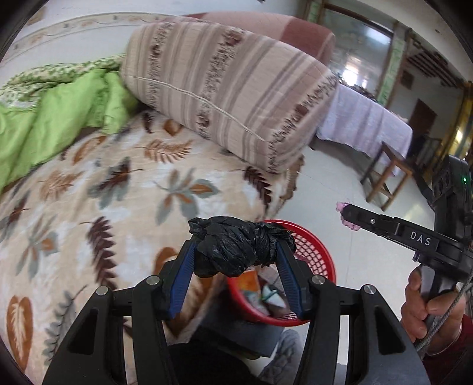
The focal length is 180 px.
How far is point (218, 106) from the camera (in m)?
0.441
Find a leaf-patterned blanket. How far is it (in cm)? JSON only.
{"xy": [104, 213], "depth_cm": 29.4}
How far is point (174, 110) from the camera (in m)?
0.547
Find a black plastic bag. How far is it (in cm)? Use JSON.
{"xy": [230, 245], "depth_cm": 11.1}
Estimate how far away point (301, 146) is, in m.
0.402
